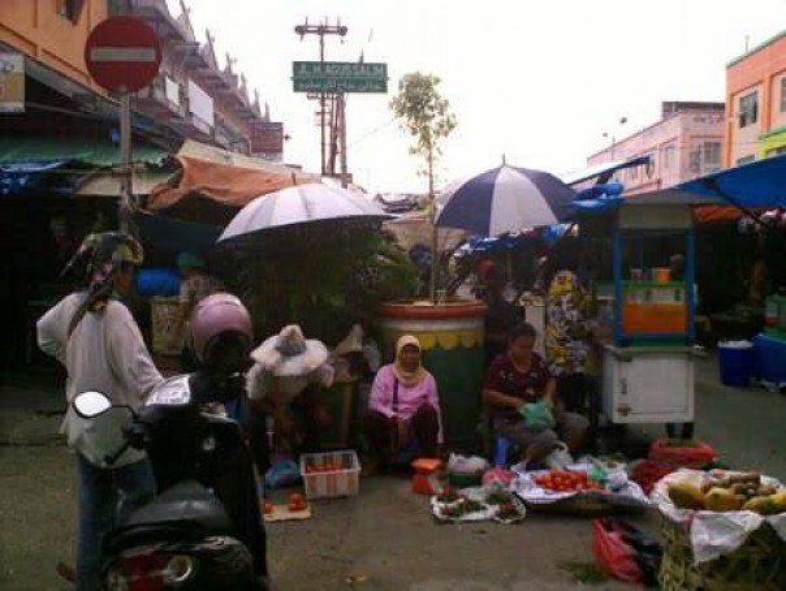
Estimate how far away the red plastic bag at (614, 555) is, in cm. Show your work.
Edges: (597, 518), (628, 583)
Real size ≈ 38.5 cm
Size in the image = √((628 - 597)² + (583 - 518)²) = 72 px
Focal length ≈ 800 px
Depth = focal length · real size / size in the image = 800 · 38.5 / 72 = 427.8 cm
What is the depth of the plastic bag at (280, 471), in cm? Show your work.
Edges: (264, 476), (300, 476)
Real size ≈ 27.1 cm
Size in the image = 300 - 264 = 36 px
Depth = focal length · real size / size in the image = 800 · 27.1 / 36 = 602.2 cm
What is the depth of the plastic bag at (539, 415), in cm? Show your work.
Edges: (520, 415), (553, 415)
Real size ≈ 24.9 cm
Size in the image = 553 - 520 = 33 px
Depth = focal length · real size / size in the image = 800 · 24.9 / 33 = 603.6 cm
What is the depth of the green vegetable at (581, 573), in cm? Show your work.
Edges: (560, 566), (607, 580)
Real size ≈ 26.5 cm
Size in the image = √((607 - 560)² + (580 - 566)²) = 49 px
Depth = focal length · real size / size in the image = 800 · 26.5 / 49 = 432.7 cm
